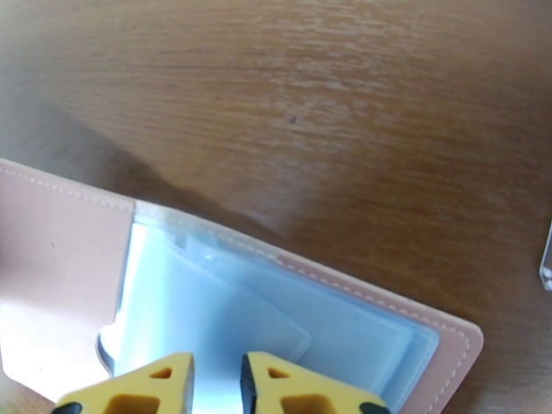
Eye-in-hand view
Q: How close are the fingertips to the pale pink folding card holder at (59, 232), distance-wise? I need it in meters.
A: 0.066 m.
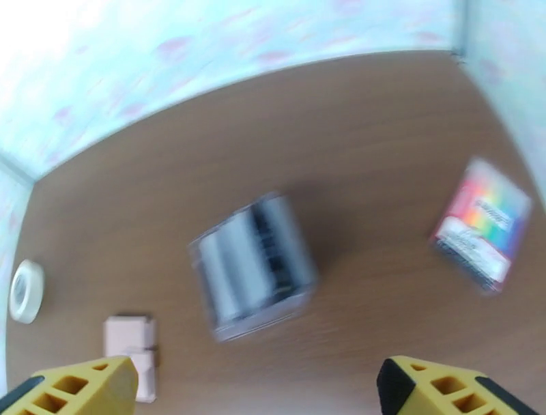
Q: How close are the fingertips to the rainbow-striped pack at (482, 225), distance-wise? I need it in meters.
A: 0.280 m.
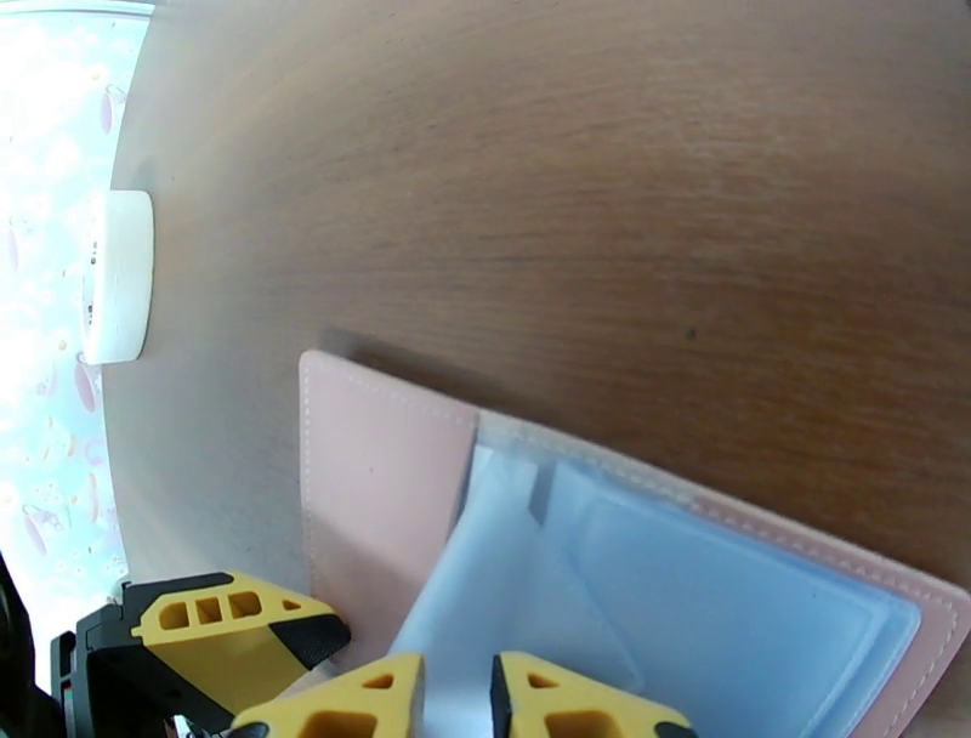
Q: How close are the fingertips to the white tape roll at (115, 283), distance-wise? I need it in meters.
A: 0.275 m.
